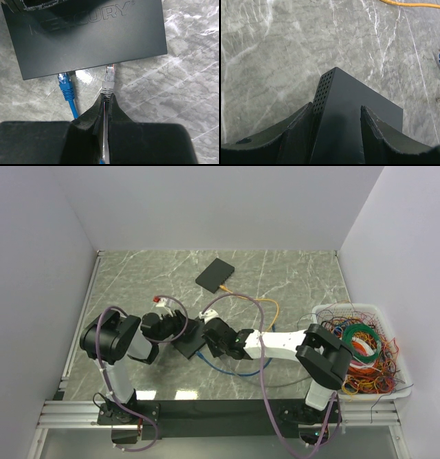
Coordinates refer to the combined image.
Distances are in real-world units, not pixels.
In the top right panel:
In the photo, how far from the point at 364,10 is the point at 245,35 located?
0.581 feet

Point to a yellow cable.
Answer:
(419, 5)

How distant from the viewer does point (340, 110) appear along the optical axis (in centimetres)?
15.0

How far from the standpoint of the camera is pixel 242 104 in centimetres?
13.6

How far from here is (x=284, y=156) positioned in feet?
0.268

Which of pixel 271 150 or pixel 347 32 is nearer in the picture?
pixel 271 150

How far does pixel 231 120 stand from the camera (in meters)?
0.129

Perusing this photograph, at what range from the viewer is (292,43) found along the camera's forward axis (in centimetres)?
17.8

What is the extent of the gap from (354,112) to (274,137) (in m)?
0.090

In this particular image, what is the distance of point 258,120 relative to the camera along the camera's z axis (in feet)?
0.456

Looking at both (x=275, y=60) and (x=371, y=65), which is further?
(x=371, y=65)

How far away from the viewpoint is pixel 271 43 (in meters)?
0.165

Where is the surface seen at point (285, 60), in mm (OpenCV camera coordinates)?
(-40, -19, 168)

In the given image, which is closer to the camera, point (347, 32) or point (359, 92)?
point (359, 92)

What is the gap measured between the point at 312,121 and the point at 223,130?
6.0cm

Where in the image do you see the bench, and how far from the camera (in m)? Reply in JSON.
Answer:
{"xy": [265, 57], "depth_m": 0.158}

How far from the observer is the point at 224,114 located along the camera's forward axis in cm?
12.8

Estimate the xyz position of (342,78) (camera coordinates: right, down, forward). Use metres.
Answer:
(0.011, -0.003, 0.163)
